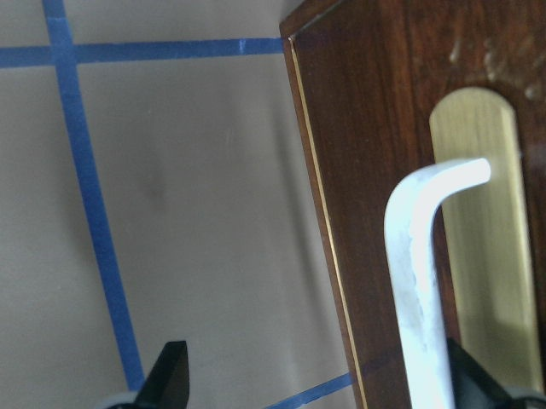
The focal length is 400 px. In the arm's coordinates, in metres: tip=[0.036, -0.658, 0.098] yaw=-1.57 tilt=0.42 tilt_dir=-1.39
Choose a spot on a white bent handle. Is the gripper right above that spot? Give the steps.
White bent handle: pixel (415, 199)
Spot straight below the gripper: (230, 290)
Offset right in the picture ≈ 0.013 m
Offset up in the picture ≈ 0.060 m
Picture right, in the arm's axes = (cos(yaw), sin(yaw)) = (cos(-1.57), sin(-1.57)) = (0.001, -1.000)
Picture up, in the arm's axes = (-sin(yaw), cos(yaw)) = (1.000, 0.001)
Move = offset right × picture right + offset up × picture up = 0.013 × (0.001, -1.000) + 0.060 × (1.000, 0.001) = (0.060, -0.013) m
Target = tip + move = (0.036, -0.658) + (0.060, -0.013) = (0.096, -0.671) m
Distance to move = √(0.060² + (-0.013)²) = 0.061 m
Lined up (within 0.02 m)? 0.061 ≥ 0.02, so no
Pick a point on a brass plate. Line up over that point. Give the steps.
Brass plate: pixel (473, 123)
Spot straight below the gripper: (230, 290)
Offset right in the picture ≈ 0.036 m
Offset up in the picture ≈ 0.084 m
Picture right, in the arm's axes = (cos(yaw), sin(yaw)) = (cos(-1.57), sin(-1.57)) = (0.001, -1.000)
Picture up, in the arm's axes = (-sin(yaw), cos(yaw)) = (1.000, 0.001)
Move = offset right × picture right + offset up × picture up = 0.036 × (0.001, -1.000) + 0.084 × (1.000, 0.001) = (0.084, -0.036) m
Target = tip + move = (0.036, -0.658) + (0.084, -0.036) = (0.120, -0.694) m
Distance to move = √(0.084² + (-0.036)²) = 0.091 m
Lined up already (within 0.02 m)? 0.091 ≥ 0.02, so no
